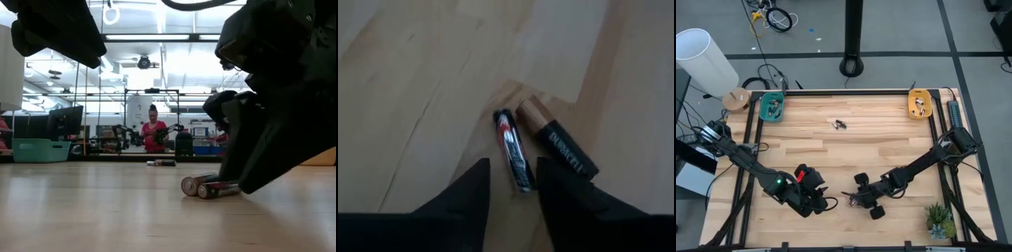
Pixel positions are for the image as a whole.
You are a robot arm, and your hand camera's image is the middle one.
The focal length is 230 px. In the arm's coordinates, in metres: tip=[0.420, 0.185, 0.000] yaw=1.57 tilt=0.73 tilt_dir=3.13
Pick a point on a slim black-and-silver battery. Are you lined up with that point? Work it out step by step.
Slim black-and-silver battery: pixel (513, 150)
Spot straight below the gripper: (510, 166)
Offset right in the picture ≈ 0.002 m
Offset up in the picture ≈ 0.007 m
Picture right, in the arm's axes = (cos(yaw), sin(yaw)) = (cos(1.57), sin(1.57)) = (0.001, 1.000)
Picture up, in the arm's axes = (-sin(yaw), cos(yaw)) = (-1.000, 0.001)
Move = offset right · picture right + offset up · picture up = 0.002 · (0.001, 1.000) + 0.007 · (-1.000, 0.001) = (-0.007, 0.002) m
Goal = tip + move = (0.420, 0.185) + (-0.007, 0.002) = (0.413, 0.187) m
Length of the move = √((-0.007)² + 0.002²) = 0.007 m
Lined up (within 0.02 m)? 0.007 < 0.02, so yes
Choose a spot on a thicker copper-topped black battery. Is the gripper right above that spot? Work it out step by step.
Thicker copper-topped black battery: pixel (557, 145)
Spot straight below the gripper: (510, 166)
Offset right in the picture ≈ 0.022 m
Offset up in the picture ≈ 0.008 m
Picture right, in the arm's axes = (cos(yaw), sin(yaw)) = (cos(1.57), sin(1.57)) = (0.001, 1.000)
Picture up, in the arm's axes = (-sin(yaw), cos(yaw)) = (-1.000, 0.001)
Move = offset right · picture right + offset up · picture up = 0.022 · (0.001, 1.000) + 0.008 · (-1.000, 0.001) = (-0.008, 0.022) m
Goal = tip + move = (0.420, 0.185) + (-0.008, 0.022) = (0.412, 0.207) m
Length of the move = √((-0.008)² + 0.022²) = 0.023 m
Lined up (within 0.02 m)? 0.023 ≥ 0.02, so no
